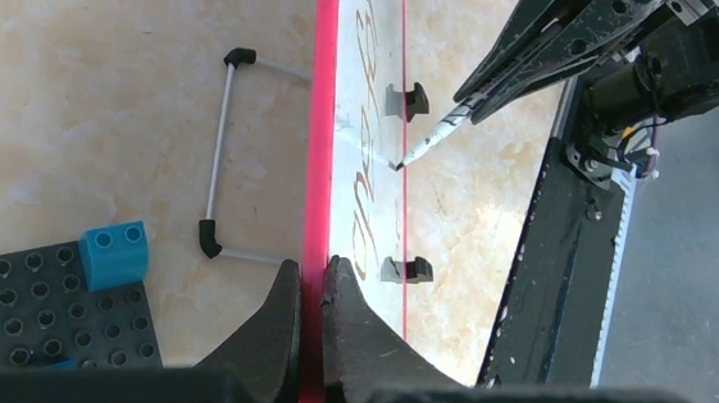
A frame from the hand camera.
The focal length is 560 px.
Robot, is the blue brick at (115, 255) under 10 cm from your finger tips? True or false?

false

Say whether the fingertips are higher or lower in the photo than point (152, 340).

higher

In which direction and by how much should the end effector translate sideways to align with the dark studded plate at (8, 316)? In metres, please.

left by 0.164 m

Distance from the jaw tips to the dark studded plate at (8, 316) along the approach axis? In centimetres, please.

6.0 cm

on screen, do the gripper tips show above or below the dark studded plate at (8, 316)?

above

